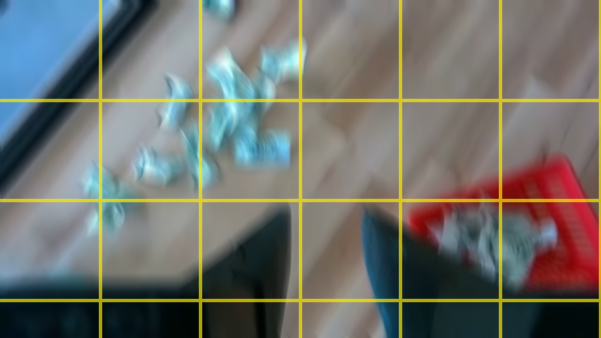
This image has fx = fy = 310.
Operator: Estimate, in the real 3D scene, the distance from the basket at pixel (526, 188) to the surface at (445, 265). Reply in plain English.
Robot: About 30.9 cm, straight-line.
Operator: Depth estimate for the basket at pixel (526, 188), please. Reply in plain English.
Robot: Maybe 30.5 cm.
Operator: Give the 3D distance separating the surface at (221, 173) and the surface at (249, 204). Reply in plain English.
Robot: Straight line: 4.6 cm.
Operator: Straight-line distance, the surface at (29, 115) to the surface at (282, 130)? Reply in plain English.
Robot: It's about 27.2 cm.
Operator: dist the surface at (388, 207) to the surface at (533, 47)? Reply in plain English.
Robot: The distance is about 25.2 cm.
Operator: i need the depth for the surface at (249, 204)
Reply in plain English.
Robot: It's roughly 32.5 cm from the lens.
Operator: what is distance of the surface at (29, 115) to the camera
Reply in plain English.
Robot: Roughly 32.4 cm.
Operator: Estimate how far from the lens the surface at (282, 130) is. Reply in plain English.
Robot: It's roughly 33.6 cm from the lens.
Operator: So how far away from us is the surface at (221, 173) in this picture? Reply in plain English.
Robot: Somewhere near 32.9 cm.
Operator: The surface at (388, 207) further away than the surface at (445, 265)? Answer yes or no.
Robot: Yes.
